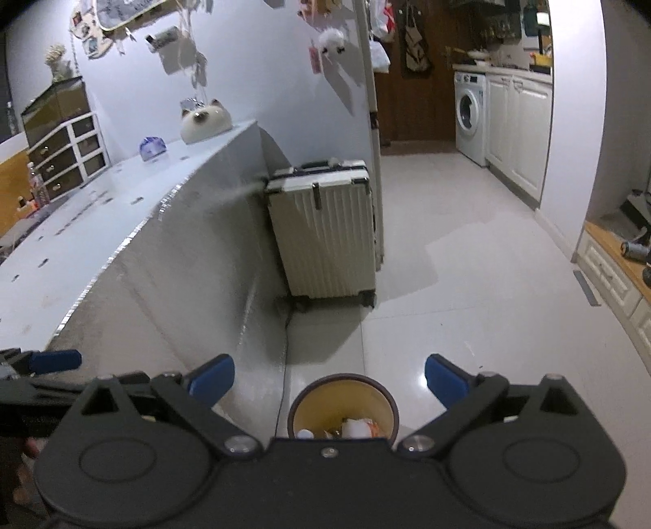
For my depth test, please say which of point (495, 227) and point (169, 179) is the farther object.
Point (495, 227).
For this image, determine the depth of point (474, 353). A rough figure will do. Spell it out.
Thirty-nine inches.
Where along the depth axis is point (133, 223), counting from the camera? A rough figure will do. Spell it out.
Fifteen inches.
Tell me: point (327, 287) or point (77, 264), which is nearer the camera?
Point (77, 264).
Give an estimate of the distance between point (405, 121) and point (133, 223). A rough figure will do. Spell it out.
One hundred twenty-one inches.
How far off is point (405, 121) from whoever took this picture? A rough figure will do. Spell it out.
One hundred nine inches.
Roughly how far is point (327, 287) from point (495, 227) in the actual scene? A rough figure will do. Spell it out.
Forty-four inches.
